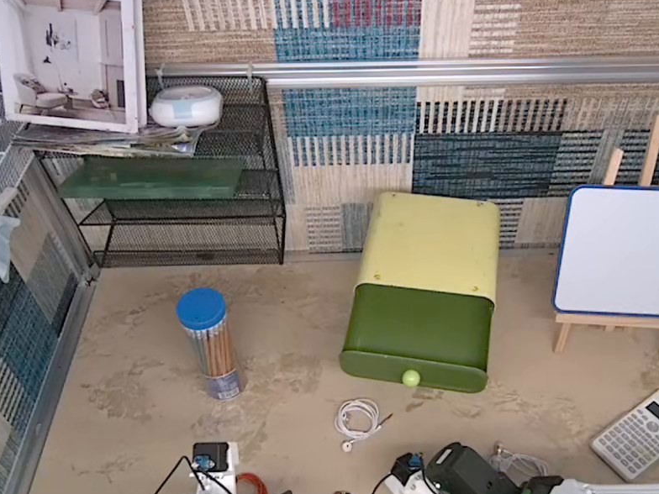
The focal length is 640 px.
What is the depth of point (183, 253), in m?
1.252
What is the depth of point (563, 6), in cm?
90.8
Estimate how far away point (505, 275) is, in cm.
119.8
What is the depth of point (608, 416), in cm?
101.1
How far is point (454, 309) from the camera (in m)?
0.911
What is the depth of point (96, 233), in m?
1.202
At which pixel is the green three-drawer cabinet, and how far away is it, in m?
(421, 310), 0.916 m
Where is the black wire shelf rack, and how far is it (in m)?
(202, 184), 0.955 m
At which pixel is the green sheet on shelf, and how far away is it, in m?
(101, 179), 1.002 m
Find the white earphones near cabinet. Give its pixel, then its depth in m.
(356, 417), 1.004 m
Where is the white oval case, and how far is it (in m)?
(185, 105), 0.883 m
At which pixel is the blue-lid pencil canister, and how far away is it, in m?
(202, 312), 0.890 m
